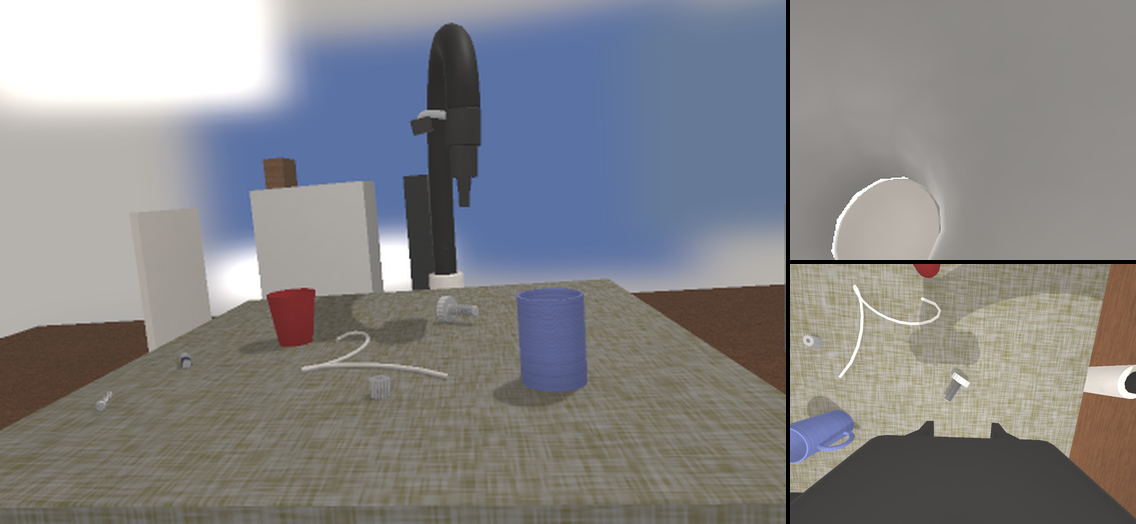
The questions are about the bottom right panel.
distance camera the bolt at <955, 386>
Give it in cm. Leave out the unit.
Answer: 30.9
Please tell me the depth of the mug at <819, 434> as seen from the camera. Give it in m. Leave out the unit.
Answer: 0.265
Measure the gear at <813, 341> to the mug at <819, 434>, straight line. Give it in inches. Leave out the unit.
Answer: 8.4
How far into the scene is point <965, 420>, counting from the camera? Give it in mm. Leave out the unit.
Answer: 356
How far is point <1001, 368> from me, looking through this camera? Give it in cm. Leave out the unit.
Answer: 33.5
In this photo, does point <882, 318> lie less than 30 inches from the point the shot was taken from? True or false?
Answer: True.
